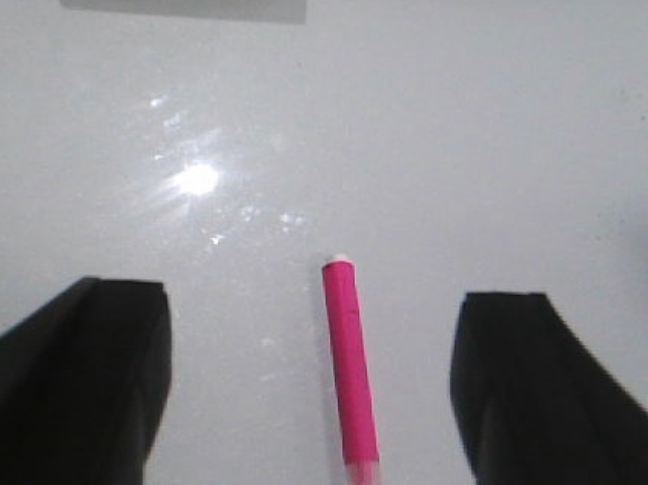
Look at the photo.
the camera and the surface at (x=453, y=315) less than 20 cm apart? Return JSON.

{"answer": false}

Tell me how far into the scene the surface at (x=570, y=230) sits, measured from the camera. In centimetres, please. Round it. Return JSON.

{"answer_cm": 40}

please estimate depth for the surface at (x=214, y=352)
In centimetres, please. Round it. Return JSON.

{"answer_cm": 36}

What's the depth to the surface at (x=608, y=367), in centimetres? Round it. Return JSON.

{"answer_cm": 37}

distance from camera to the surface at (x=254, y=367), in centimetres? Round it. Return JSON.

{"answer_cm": 36}

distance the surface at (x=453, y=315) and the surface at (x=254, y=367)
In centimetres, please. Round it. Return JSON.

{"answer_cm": 10}

